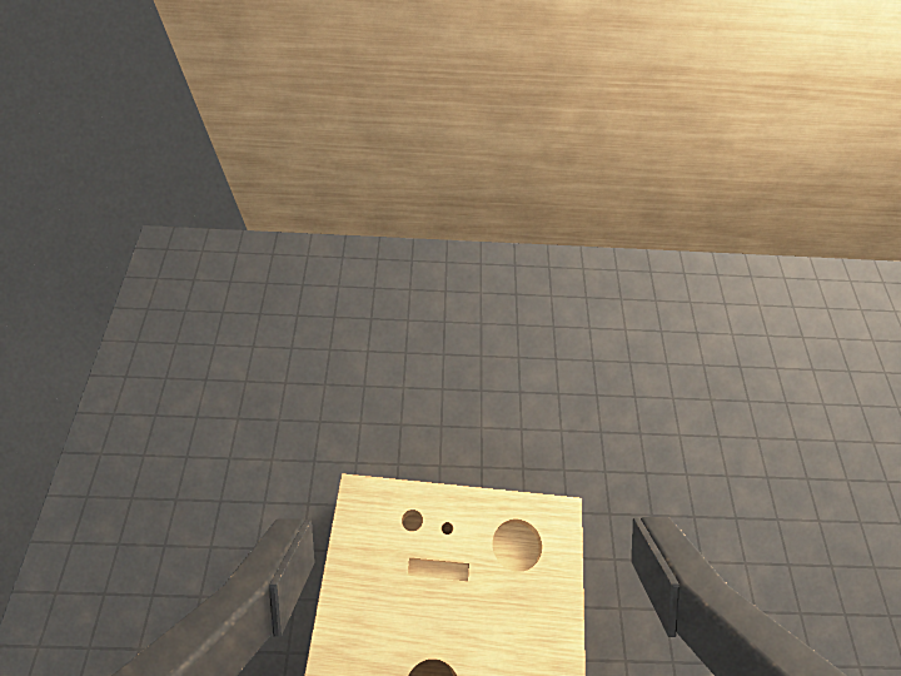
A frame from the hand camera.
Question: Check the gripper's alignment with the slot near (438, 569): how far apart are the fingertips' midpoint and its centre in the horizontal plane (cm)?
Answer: Roughly 1.9 centimeters

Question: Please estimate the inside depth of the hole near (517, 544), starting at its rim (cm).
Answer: Roughly 1.1 centimeters

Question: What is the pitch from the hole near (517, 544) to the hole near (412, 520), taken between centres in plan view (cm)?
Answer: Roughly 6.4 centimeters

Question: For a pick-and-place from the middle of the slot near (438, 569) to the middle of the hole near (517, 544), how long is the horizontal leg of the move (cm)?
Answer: Roughly 4.9 centimeters

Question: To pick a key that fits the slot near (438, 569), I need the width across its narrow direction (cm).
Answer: Roughly 1.0 centimeters

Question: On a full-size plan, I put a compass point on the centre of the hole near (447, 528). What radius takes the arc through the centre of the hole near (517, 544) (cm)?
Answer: Roughly 4.2 centimeters

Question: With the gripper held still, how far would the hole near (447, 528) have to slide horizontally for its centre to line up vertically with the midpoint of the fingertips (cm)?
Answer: Roughly 4.2 centimeters

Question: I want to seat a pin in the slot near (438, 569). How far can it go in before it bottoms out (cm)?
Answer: Roughly 0.5 centimeters

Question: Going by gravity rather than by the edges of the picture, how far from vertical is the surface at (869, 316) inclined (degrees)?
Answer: Roughly 90 deg

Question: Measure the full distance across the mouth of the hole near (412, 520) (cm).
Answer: Roughly 1.3 centimeters

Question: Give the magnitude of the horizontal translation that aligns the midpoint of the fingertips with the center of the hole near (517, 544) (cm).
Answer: Roughly 5.6 centimeters

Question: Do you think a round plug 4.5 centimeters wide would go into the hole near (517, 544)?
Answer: No

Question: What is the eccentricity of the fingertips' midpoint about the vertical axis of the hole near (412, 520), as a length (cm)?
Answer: Roughly 4.9 centimeters

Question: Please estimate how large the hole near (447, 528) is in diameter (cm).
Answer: Roughly 0.7 centimeters

